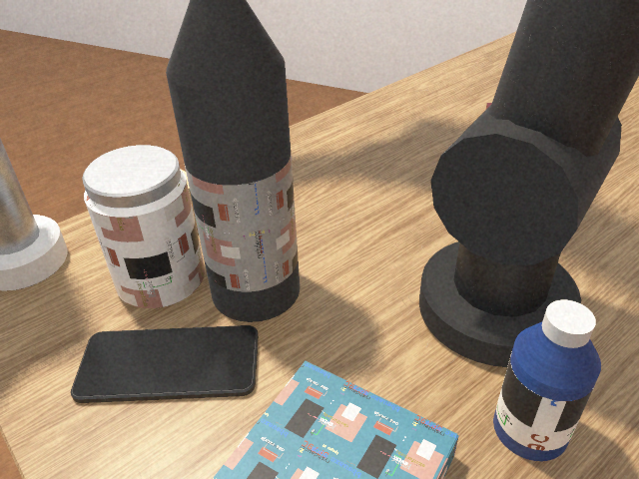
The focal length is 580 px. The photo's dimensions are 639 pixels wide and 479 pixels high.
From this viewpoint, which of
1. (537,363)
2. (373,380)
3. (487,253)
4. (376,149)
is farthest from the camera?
(376,149)

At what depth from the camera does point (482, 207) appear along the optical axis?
42.2 centimetres

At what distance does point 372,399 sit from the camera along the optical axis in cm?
44.3

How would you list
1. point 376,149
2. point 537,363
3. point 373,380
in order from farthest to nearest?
point 376,149 > point 373,380 > point 537,363

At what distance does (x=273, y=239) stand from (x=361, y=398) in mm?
150

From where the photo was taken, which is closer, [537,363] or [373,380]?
[537,363]

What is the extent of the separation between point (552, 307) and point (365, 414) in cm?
15.5

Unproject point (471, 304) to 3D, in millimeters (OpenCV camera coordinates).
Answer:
(133, 57, 507)

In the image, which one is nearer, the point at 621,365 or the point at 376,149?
the point at 621,365

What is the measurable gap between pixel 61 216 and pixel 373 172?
1.880m

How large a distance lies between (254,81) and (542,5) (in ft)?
0.623

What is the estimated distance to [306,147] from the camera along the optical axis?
79.2 cm

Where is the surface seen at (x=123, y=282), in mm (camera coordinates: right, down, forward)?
(-183, 40, 541)

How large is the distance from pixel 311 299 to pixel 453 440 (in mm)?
203

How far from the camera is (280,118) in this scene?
43.8 cm

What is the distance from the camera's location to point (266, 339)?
529mm

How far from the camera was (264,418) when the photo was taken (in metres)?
0.432

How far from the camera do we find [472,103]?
879 mm

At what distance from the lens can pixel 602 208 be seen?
2.193ft

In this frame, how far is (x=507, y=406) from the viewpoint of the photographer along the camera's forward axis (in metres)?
0.421

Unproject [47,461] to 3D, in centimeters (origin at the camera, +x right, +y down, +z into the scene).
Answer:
(-20.7, 16.9, 44.2)

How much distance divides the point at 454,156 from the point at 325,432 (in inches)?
8.64
